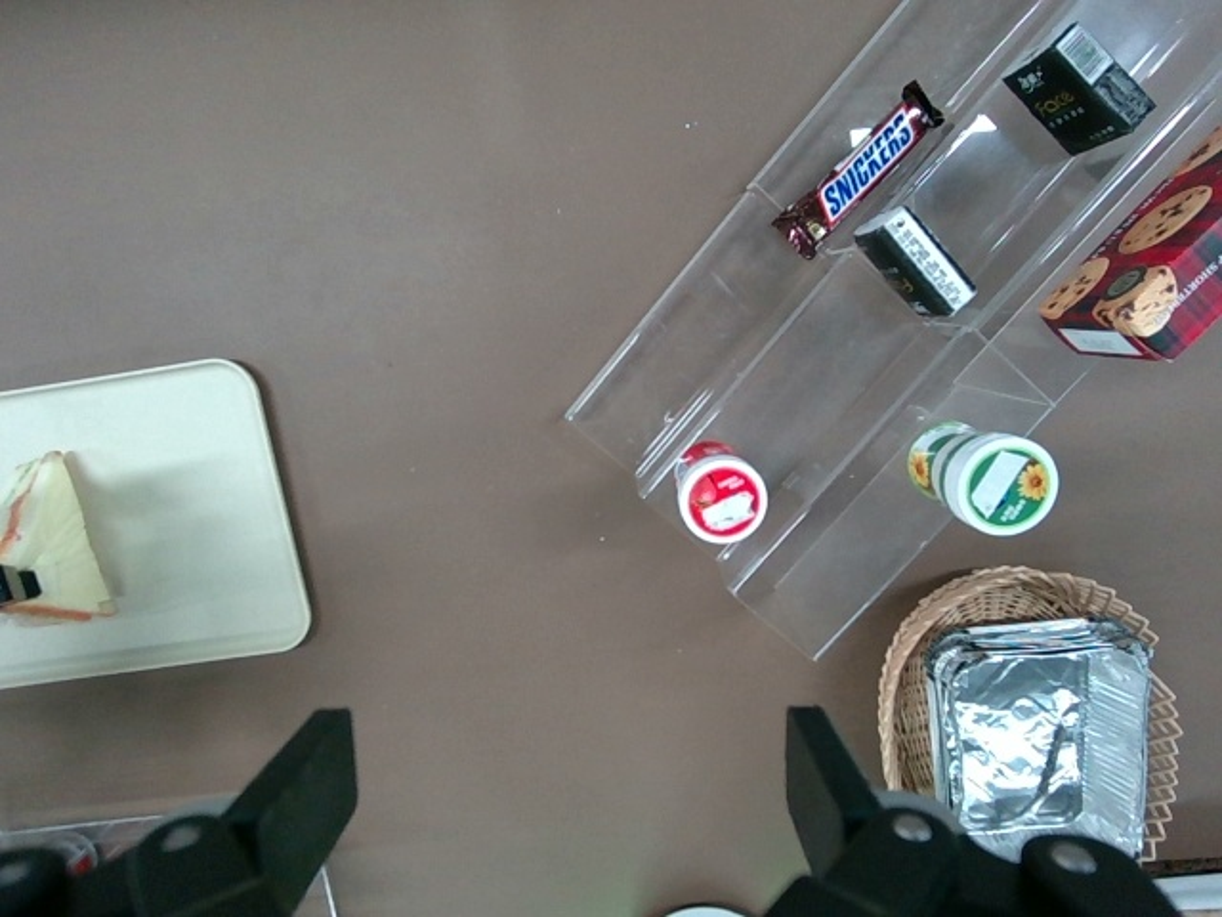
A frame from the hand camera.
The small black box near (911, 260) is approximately 4 centimeters in width.
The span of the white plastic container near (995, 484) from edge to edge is 5 centimeters.
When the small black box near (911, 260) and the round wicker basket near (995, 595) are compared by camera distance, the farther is the round wicker basket.
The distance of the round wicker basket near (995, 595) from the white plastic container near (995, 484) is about 28 centimeters.
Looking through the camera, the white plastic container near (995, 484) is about 39 centimeters away.
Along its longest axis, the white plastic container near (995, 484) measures 8 centimeters.
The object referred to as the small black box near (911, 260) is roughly 7 centimeters long.
